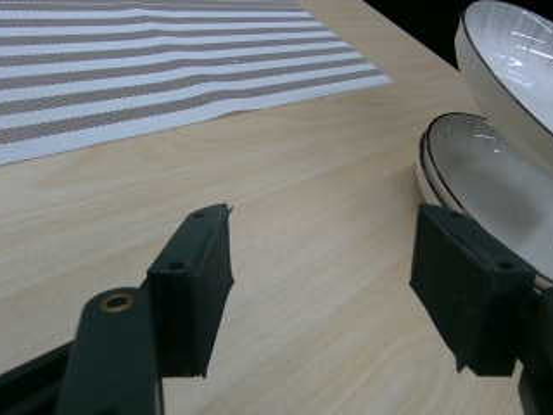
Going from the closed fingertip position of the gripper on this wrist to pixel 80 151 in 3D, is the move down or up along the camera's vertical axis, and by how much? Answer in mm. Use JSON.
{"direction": "up", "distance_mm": 38}

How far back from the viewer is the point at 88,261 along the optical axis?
172 millimetres

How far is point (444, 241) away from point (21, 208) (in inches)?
7.29

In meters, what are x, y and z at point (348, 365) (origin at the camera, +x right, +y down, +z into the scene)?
(0.034, 0.076, 0.177)

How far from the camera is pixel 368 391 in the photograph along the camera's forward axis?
17.2cm

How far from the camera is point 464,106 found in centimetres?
42.5

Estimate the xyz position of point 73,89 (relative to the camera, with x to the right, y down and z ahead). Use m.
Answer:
(-0.129, -0.076, 0.242)

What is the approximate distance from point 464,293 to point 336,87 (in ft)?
1.018

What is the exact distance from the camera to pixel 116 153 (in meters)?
0.219

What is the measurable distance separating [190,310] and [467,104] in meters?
0.456

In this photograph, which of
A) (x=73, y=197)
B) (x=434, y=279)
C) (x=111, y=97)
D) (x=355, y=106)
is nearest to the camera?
(x=434, y=279)

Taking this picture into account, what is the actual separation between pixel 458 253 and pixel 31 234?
0.581 feet

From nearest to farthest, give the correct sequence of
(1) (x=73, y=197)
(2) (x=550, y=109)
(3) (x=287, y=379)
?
(3) (x=287, y=379) < (1) (x=73, y=197) < (2) (x=550, y=109)

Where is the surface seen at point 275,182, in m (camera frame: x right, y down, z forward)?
(0.000, -0.016, 0.245)

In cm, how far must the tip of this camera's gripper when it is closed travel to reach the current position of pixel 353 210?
14.3

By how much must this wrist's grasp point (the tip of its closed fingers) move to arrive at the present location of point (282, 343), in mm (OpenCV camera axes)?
(-12, 57, 63)

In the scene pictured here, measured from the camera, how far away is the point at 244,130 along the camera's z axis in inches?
10.62

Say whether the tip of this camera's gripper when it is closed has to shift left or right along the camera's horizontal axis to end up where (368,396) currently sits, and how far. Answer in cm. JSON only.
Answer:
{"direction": "right", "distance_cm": 2.7}

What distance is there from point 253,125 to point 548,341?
241 mm

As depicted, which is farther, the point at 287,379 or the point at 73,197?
the point at 73,197

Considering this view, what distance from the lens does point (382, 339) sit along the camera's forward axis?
0.192m

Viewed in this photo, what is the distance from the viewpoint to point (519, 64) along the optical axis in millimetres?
285

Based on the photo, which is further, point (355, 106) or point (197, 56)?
point (355, 106)

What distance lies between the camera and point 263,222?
0.721 ft

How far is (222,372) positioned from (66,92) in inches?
7.71

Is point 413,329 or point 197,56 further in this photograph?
point 197,56

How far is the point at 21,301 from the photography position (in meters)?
0.154
